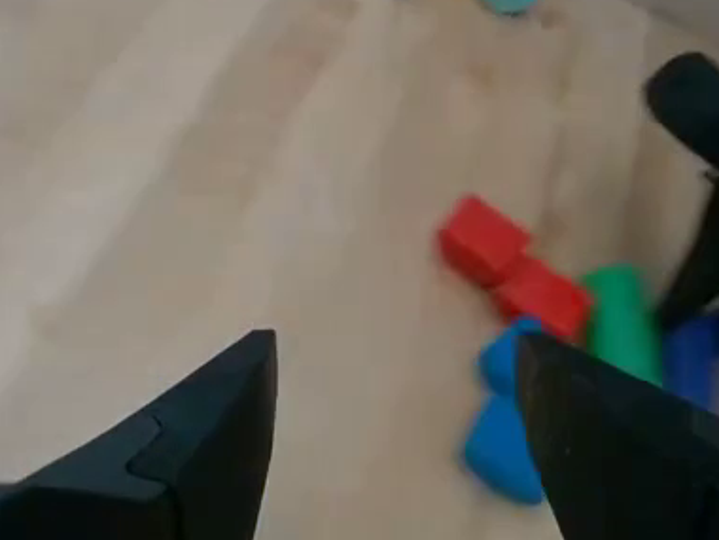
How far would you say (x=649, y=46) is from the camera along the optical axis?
42.7 cm

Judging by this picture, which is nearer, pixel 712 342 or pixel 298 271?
pixel 298 271

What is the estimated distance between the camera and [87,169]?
0.268 meters

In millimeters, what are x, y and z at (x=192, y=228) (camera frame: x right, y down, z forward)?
(-75, -19, 271)

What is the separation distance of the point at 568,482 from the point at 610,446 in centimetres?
1.4

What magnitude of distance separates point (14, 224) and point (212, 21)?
15.4 centimetres

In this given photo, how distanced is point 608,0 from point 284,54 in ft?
0.832

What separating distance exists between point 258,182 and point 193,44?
0.089 metres

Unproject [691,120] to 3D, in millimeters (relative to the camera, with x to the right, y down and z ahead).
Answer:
(129, -58, 241)

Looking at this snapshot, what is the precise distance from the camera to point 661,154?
1.252 ft

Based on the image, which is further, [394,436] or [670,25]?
[670,25]

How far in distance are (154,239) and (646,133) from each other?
0.994 feet

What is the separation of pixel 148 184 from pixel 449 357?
6.19 inches

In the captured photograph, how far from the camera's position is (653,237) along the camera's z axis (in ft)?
1.142

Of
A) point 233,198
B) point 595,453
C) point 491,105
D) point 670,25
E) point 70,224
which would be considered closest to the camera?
point 595,453

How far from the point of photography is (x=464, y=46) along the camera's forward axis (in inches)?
14.75

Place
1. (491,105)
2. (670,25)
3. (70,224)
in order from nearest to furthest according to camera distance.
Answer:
(70,224)
(491,105)
(670,25)

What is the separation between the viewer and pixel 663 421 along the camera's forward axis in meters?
0.072

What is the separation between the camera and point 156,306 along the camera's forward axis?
251mm

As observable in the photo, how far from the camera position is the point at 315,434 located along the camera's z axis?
24.8cm

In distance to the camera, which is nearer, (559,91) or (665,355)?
(665,355)

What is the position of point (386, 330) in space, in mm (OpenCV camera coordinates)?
(12, 27, 277)

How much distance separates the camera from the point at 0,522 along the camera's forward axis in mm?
34
